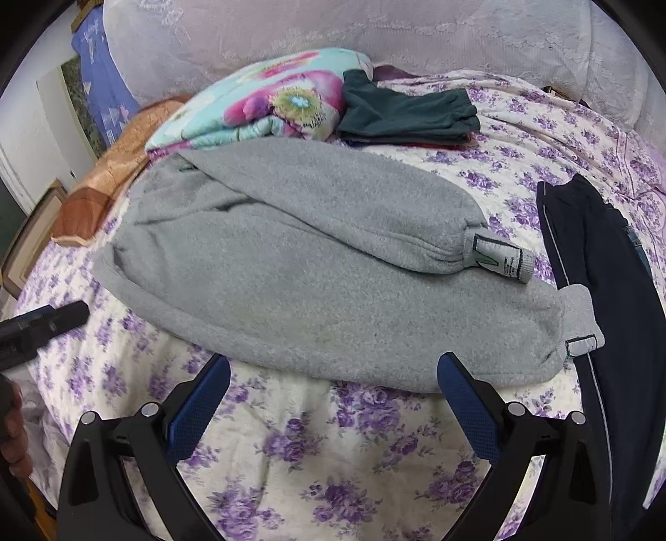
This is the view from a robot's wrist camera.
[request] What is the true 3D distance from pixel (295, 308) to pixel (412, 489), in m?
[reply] 0.195 m
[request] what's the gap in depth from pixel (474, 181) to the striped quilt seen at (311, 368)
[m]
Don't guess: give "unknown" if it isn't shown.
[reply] unknown
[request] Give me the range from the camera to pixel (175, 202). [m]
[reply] 0.327 m
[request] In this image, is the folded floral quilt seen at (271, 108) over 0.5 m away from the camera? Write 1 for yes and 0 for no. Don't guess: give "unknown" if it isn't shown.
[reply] 0
